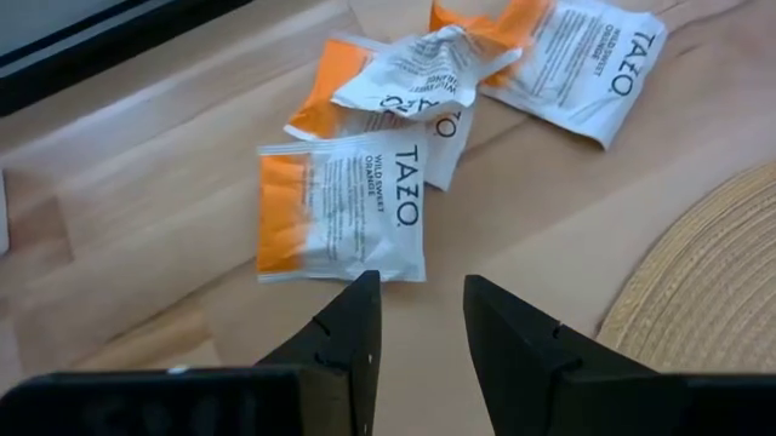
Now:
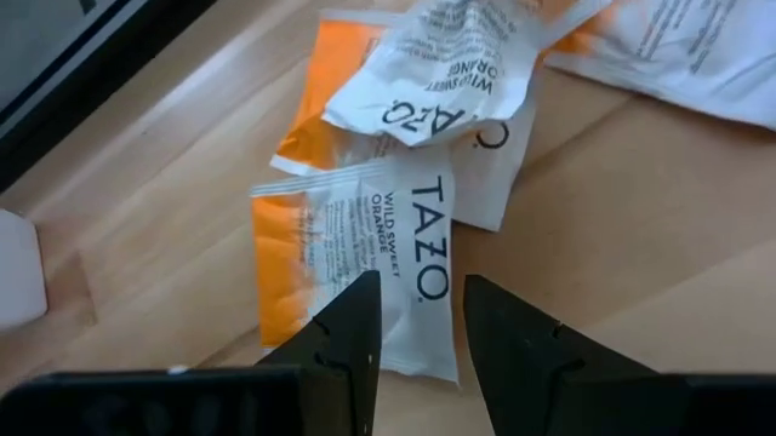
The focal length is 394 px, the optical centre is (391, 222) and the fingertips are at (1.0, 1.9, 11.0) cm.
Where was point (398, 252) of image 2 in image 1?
[383, 194]
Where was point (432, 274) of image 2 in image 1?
[407, 208]
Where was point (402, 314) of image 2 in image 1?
[384, 236]
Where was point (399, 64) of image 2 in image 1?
[390, 73]
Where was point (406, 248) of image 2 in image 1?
[390, 191]
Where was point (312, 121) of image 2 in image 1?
[321, 103]
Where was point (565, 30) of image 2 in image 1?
[493, 70]
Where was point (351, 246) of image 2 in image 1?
[346, 191]
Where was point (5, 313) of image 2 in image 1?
out of view
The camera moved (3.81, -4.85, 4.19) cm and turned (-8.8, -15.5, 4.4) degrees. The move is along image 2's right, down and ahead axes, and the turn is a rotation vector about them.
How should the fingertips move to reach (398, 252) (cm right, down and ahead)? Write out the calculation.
In image 1: (383, 194)
Lens distortion: small
Corrected for the turn = (383, 194) rotated by (8.8, 15.5, -4.4) degrees = (488, 126)
Parallax in y = 126 - 252 = -126 px
Pixels from centre = 126 - 222 = -96 px
Depth = (focal length · move down - pixels from centre · move ahead) / parallax = (394 · (-4.85) - (-96) · 4.19) / (-126) = (-1910.9 - (-402.24)) / (-126) = -1508.66 / (-126) = 12.0 cm
Right of the camera = (x - centre x) · depth / focal length = (398 - 391) · 12.0 / 394 = 0.2 cm
Down from the camera = (y - centre y) · depth / focal length = (252 - 222) · 12.0 / 394 = 0.9 cm
From the fingertips = (right, down, depth) - fingertips = (0.2, 0.9, 12.0) - (1.0, 1.9, 11.0) = (-0.8, -1.0, 1.0) cm
Between the fingers? maybe
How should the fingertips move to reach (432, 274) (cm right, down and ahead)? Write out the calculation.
In image 1: (407, 208)
Lens distortion: small
Corrected for the turn = (407, 208) rotated by (8.8, 15.5, -4.4) degrees = (515, 138)
Parallax in y = 138 - 274 = -136 px
Pixels from centre = 138 - 222 = -84 px
Depth = (focal length · move down - pixels from centre · move ahead) / parallax = (394 · (-4.85) - (-84) · 4.19) / (-136) = (-1910.9 - (-351.96)) / (-136) = -1558.94 / (-136) = 11.5 cm
Right of the camera = (x - centre x) · depth / focal length = (432 - 391) · 11.5 / 394 = 1.2 cm
Down from the camera = (y - centre y) · depth / focal length = (274 - 222) · 11.5 / 394 = 1.5 cm
From the fingertips = (right, down, depth) - fingertips = (1.2, 1.5, 11.5) - (1.0, 1.9, 11.0) = (0.2, -0.4, 0.5) cm
Between the fingers? maybe
